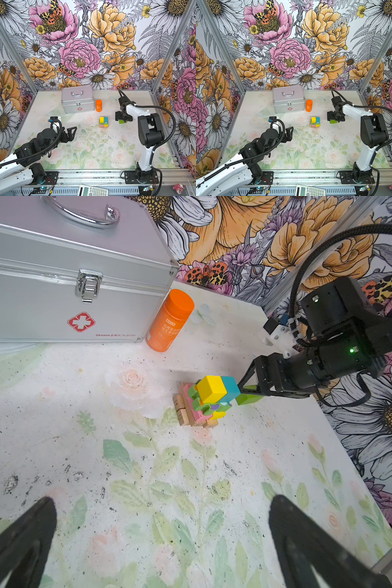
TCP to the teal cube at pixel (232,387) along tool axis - 251 millimeters
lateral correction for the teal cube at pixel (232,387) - Right
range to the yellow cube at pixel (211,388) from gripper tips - 251 millimeters
